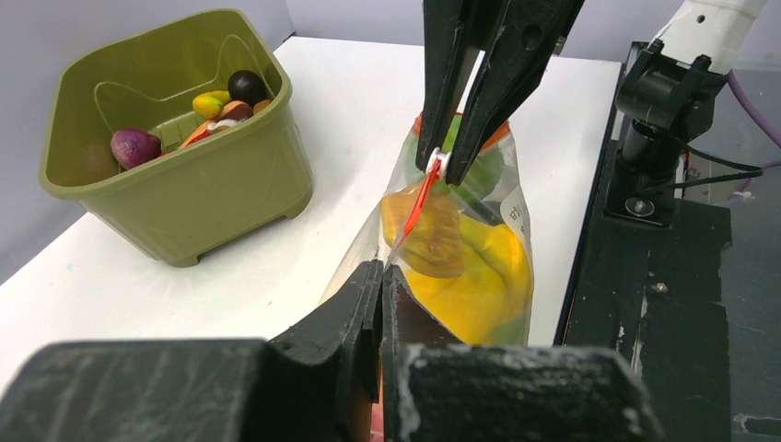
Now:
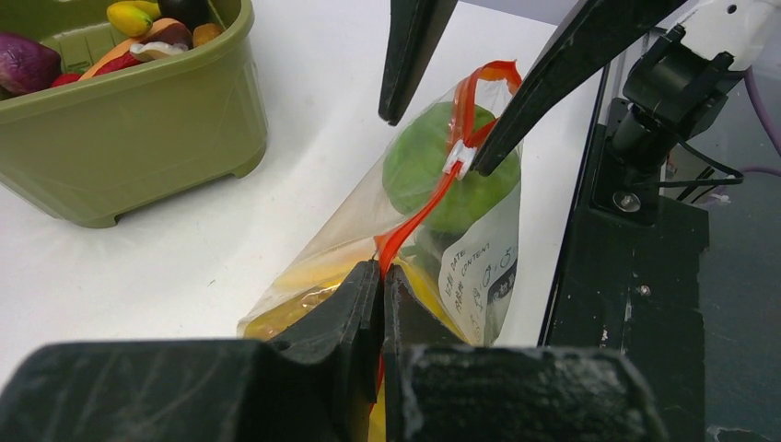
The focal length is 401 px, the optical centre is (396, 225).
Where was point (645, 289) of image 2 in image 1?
[661, 286]
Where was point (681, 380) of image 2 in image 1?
[702, 371]
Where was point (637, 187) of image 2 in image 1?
[649, 192]
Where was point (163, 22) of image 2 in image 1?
[232, 104]
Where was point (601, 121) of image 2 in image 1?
[614, 136]
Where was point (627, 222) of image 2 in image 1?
[642, 226]
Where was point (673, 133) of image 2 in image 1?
[674, 137]
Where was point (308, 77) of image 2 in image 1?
[347, 132]
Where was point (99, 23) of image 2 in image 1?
[187, 112]
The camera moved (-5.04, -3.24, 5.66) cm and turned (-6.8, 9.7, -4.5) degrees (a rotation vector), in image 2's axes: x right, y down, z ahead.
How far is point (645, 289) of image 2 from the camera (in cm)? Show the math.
Match in image 1: (661, 286)
Lens distortion: small
With the camera's turn undone = (661, 286) rotated by (6.8, -9.7, 4.5) degrees = (567, 251)
Shift in x = 567 - 645 = -78 px
Pixels from centre = 567 - 396 = 171 px
Depth = (focal length × move right - pixels from centre × move ahead) / shift = (401 × (-5.04) - 171 × 5.66) / (-78) = (-2021.04 - 967.86) / (-78) = -2988.9 / (-78) = 38.3 cm
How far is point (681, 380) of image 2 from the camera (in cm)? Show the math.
Match in image 1: (702, 371)
Lens distortion: small
With the camera's turn undone = (702, 371) rotated by (6.8, -9.7, 4.5) degrees = (589, 325)
Shift in x = 589 - 681 = -92 px
Pixels from centre = 589 - 396 = 193 px
Depth = (focal length × move right - pixels from centre × move ahead) / shift = (401 × (-5.04) - 193 × 5.66) / (-92) = (-2021.04 - 1092.38) / (-92) = -3113.42 / (-92) = 33.8 cm
